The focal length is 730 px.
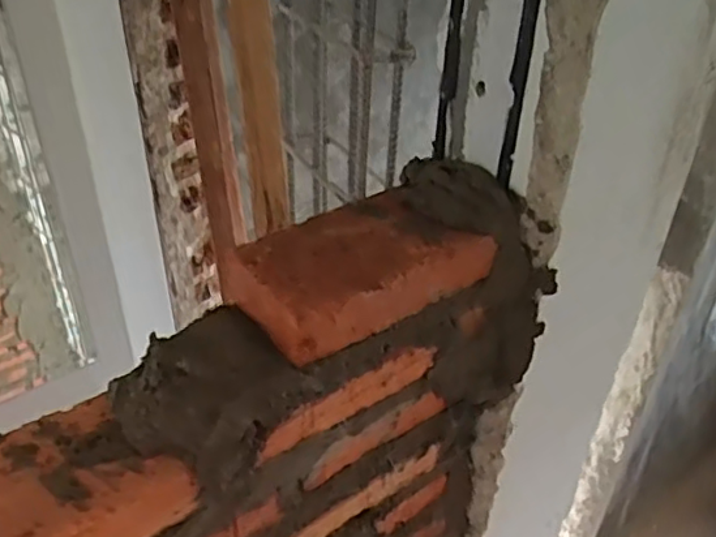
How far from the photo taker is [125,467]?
46.8 centimetres

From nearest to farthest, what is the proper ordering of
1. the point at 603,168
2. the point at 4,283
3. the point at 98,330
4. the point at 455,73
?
the point at 455,73, the point at 603,168, the point at 98,330, the point at 4,283

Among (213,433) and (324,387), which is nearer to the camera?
(213,433)

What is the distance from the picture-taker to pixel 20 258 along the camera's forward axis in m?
2.50

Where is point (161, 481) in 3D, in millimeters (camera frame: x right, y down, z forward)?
(-124, 135, 463)

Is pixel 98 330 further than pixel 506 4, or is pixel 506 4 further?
pixel 98 330

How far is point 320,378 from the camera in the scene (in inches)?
20.12

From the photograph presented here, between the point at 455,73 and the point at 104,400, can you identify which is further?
the point at 455,73

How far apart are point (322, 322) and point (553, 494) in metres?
0.58

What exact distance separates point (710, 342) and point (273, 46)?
1.36m

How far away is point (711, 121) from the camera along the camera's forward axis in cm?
132.6

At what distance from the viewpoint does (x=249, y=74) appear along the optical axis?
3.414 feet

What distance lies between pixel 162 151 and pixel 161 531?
89.0 centimetres

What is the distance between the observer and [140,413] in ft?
1.56

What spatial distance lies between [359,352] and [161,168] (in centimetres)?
86.2

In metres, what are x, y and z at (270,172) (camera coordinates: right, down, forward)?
(-0.132, -0.145, 1.111)

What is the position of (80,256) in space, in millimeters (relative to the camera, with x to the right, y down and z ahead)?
(-619, -28, 1632)

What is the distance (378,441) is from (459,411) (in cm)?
8.9

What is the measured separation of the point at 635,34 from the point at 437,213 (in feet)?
0.69

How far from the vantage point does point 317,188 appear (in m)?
0.95

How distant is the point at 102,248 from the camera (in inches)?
64.35

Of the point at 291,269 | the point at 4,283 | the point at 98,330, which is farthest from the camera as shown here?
the point at 4,283

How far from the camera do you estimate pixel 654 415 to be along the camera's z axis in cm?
185.9
